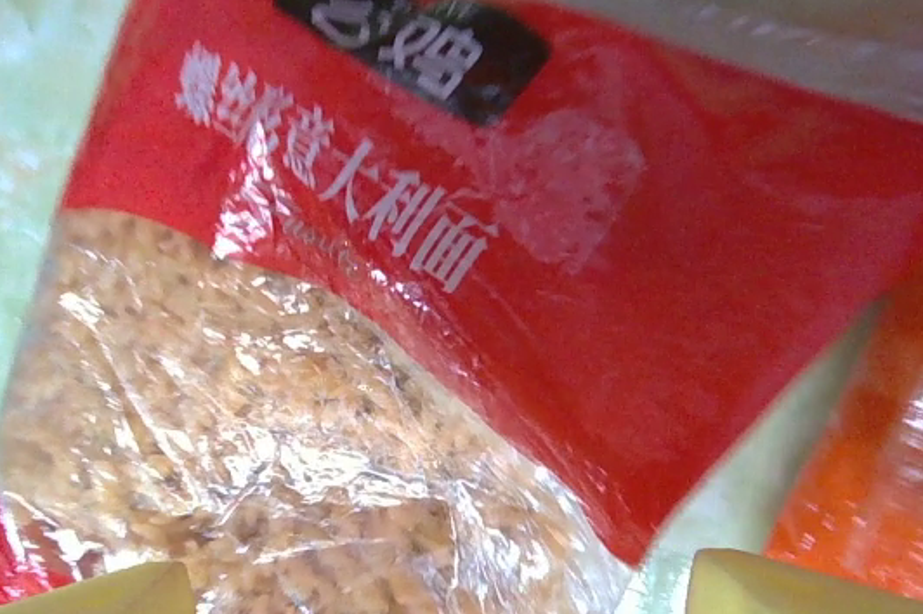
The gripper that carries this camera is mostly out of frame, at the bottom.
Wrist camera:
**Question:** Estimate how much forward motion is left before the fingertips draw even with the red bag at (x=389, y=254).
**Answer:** 1.8 inches

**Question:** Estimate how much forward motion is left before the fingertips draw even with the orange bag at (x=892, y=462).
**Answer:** 1.3 inches

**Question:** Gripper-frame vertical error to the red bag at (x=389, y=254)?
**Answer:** Up by 1.3 inches

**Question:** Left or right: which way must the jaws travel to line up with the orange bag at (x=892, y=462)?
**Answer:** Right

